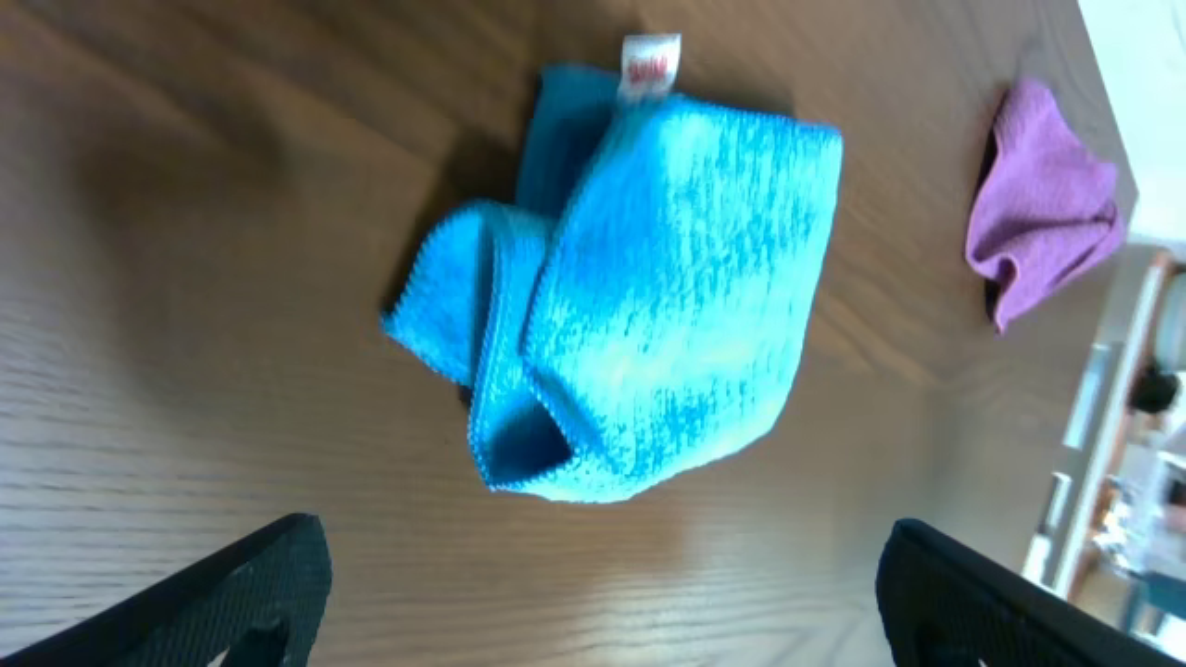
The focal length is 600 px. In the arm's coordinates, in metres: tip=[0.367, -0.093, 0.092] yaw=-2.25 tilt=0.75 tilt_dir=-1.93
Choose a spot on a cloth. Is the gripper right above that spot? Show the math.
Cloth: pixel (612, 308)
Going straight down, the gripper lands at: (350, 386)
Offset right in the image ≈ 0.064 m
Offset up in the image ≈ 0.019 m
Image right, in the arm's axes = (cos(yaw), sin(yaw)) = (cos(-2.25), sin(-2.25)) = (-0.628, -0.778)
Image up, in the arm's axes = (-sin(yaw), cos(yaw)) = (0.778, -0.628)
Move = offset right * image right + offset up * image up = 0.064 * (-0.628, -0.778) + 0.019 * (0.778, -0.628) = (-0.025, -0.062) m
New position = tip + move = (0.367, -0.093) + (-0.025, -0.062) = (0.342, -0.155) m
Length of the move = sqrt((-0.025)^2 + (-0.062)^2) = 0.067 m
Lined up (within 0.02 m)? 0.067 >= 0.02, so no
